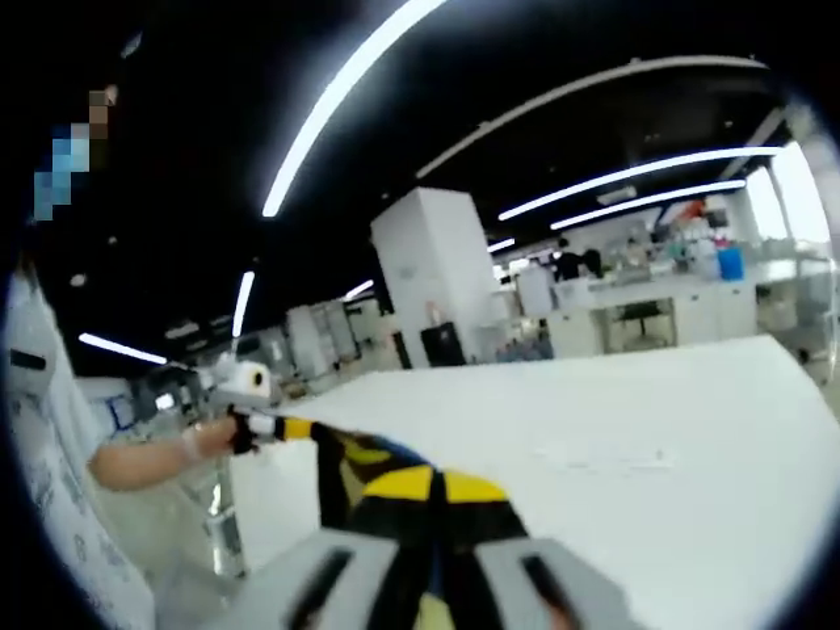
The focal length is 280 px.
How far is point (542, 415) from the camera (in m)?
0.67
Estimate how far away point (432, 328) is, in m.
2.93
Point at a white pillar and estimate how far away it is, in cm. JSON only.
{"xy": [429, 243], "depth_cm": 294.1}
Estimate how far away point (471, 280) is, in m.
3.19
